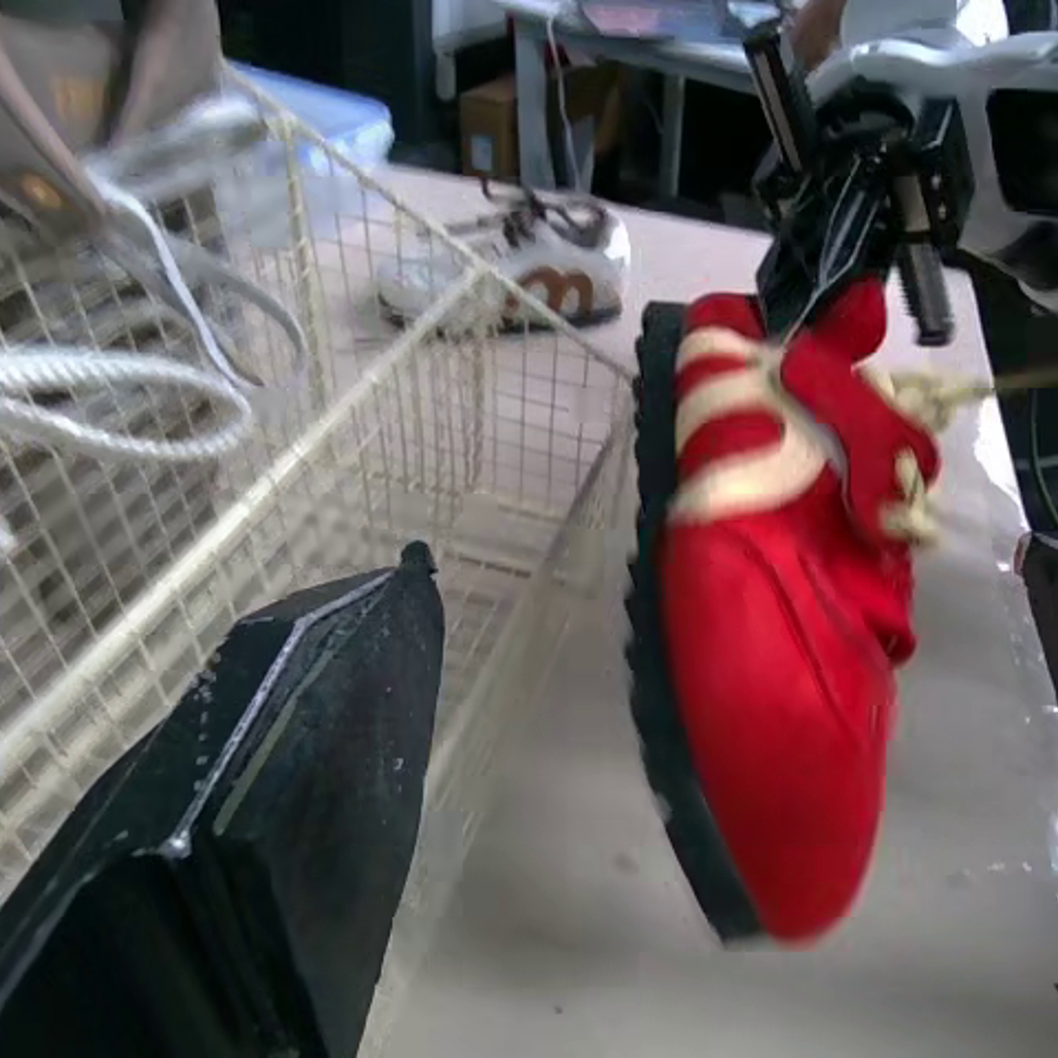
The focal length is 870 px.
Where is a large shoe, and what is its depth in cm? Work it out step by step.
Pixel: (783, 519)
Edge pixels: (768, 935), (792, 344)
Size in pixels = sqrt((792 - 768)**2 + (935 - 344)**2) = 591 px
Actual size ~ 12.8 cm
Depth = focal length * actual size / size in pixels = 870 * 12.8 / 591 = 18.8 cm
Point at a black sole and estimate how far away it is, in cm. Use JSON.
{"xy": [695, 838], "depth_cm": 15.3}
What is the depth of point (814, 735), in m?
0.152
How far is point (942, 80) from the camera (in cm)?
24.5
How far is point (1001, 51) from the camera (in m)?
0.239
